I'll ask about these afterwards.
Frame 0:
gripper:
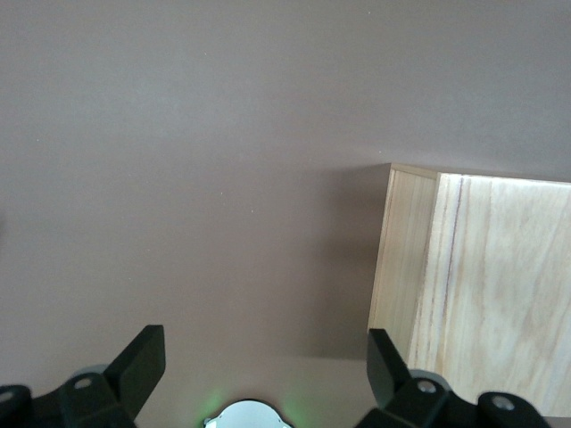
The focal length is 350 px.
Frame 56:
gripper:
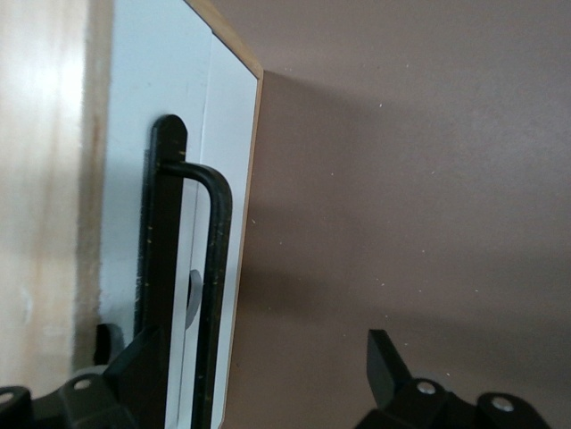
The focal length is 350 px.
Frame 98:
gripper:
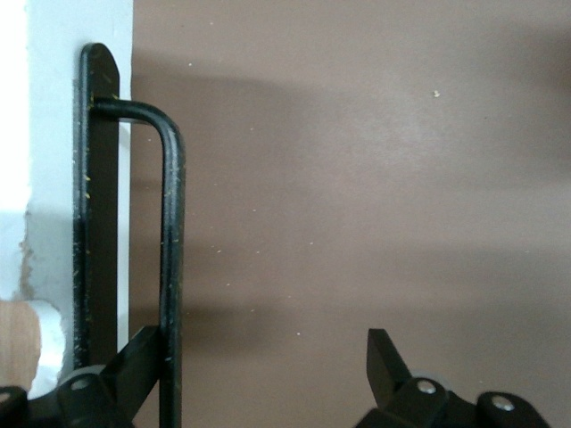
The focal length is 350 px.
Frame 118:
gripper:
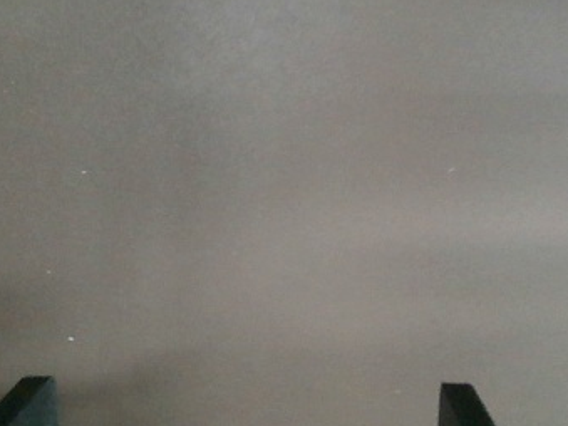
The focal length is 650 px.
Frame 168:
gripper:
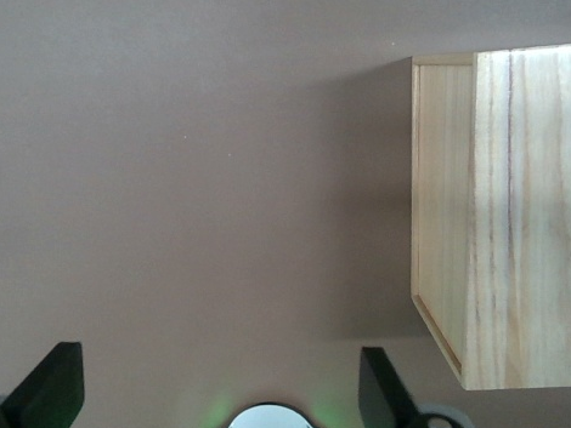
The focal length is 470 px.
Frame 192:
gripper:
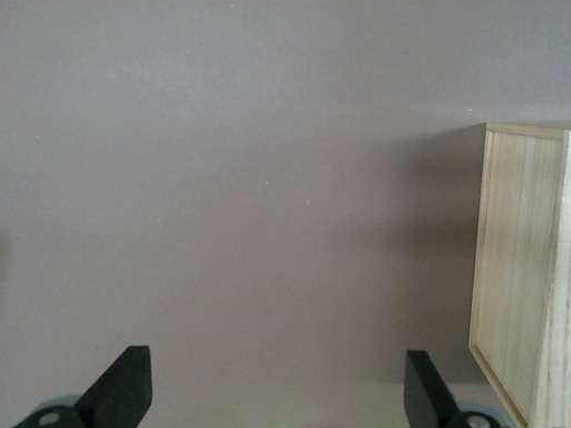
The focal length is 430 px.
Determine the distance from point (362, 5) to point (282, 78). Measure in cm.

~14.2 cm

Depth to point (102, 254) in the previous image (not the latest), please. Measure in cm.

~68.8 cm

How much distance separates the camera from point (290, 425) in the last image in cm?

~72.1 cm

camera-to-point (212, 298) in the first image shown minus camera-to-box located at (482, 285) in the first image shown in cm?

~22.0 cm

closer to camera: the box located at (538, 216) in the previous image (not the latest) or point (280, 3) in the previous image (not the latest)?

The box located at (538, 216) in the previous image (not the latest)

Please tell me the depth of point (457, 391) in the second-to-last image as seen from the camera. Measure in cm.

~76.3 cm

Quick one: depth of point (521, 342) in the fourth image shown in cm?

~38.6 cm

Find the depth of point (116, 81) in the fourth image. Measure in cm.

~31.2 cm

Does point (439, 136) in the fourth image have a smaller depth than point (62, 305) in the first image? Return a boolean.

True

